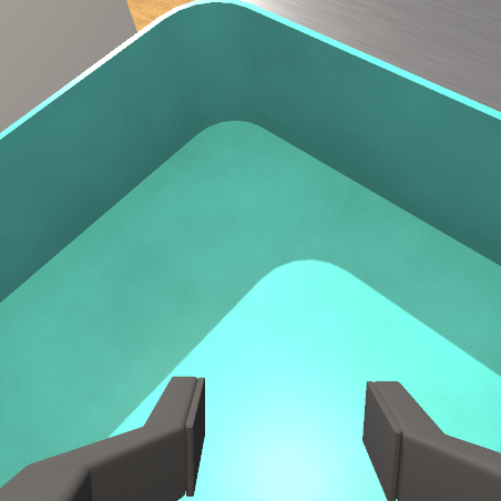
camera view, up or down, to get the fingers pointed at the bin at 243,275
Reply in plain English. For the jaws to point directly at the bin, the camera frame direction is up.
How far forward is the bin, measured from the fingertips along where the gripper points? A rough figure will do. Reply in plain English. The remaining forward travel before the fingers are even with the bin is 9 cm.
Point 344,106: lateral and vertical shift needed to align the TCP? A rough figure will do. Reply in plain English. Before approaching point 344,106, the arm must first move 3 cm right and 9 cm up.
